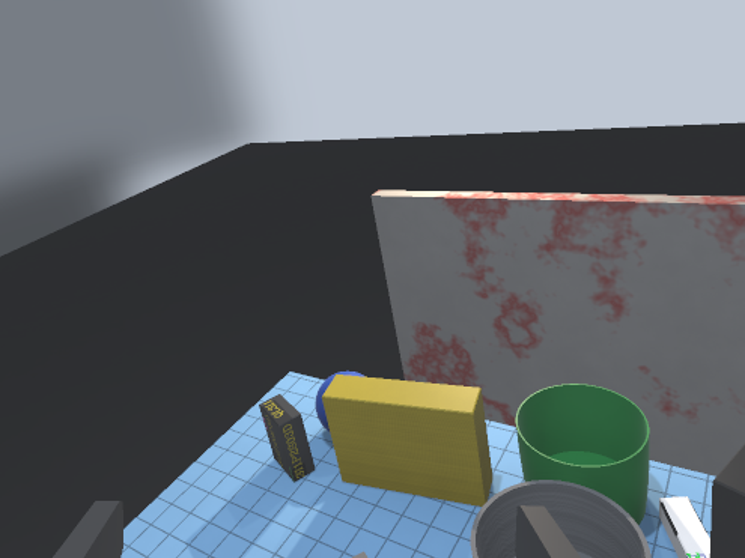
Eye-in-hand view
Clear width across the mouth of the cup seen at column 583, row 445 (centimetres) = 8.0
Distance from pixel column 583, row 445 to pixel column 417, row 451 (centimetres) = 12.9
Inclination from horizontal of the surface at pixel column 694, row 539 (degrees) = 0
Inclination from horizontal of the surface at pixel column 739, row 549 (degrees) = 90
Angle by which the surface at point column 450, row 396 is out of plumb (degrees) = 90
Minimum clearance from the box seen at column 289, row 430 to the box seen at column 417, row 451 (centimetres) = 2.7
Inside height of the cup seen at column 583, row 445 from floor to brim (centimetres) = 6.0
